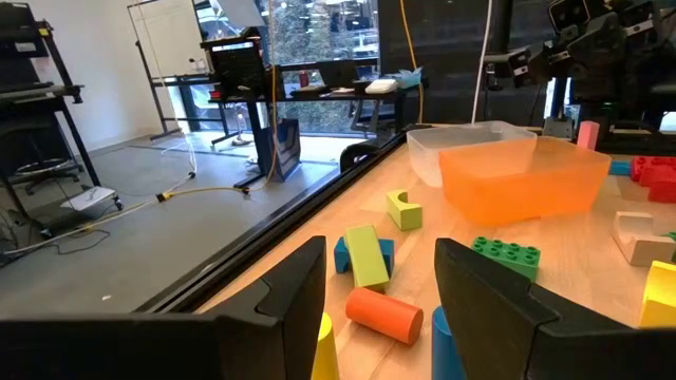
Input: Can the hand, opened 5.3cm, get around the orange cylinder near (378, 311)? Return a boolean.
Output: true
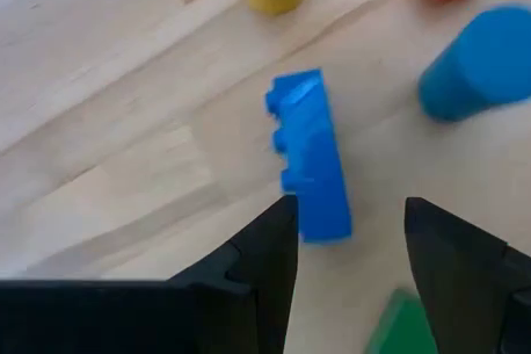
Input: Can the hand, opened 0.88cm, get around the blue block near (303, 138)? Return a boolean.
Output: false
